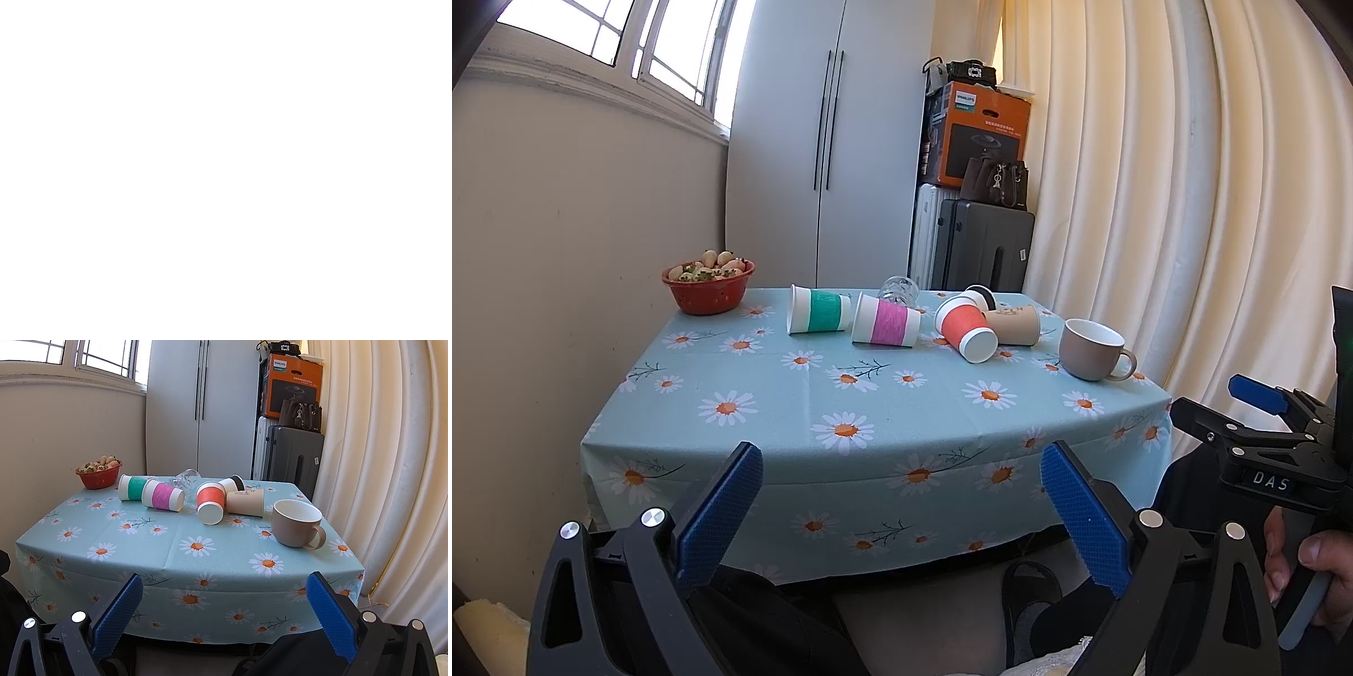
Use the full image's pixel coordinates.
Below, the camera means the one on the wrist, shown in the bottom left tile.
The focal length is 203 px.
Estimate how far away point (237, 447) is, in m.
1.716
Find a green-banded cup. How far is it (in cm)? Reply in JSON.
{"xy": [133, 487], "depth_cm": 49.5}
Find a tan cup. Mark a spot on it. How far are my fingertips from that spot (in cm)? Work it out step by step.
Where the fingertips would meet: at (225, 575), depth: about 12.9 cm
Tan cup: at (246, 503), depth: about 45.8 cm
Forward = object depth - fingertip depth = 45.8 - 12.9 = 32.9 cm
Right of the fingertips: about 4.9 cm
Down from the fingertips: about -7.4 cm
Total distance = sqrt(forward^2 + right^2 + down^2) = sqrt(32.9^2 + 4.9^2 + (-7.4)^2) = 34.1 cm
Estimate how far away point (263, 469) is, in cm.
154.2
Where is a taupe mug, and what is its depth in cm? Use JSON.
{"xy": [297, 524], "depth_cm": 33.7}
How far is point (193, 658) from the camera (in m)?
0.514
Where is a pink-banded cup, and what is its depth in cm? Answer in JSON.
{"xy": [163, 495], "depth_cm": 45.4}
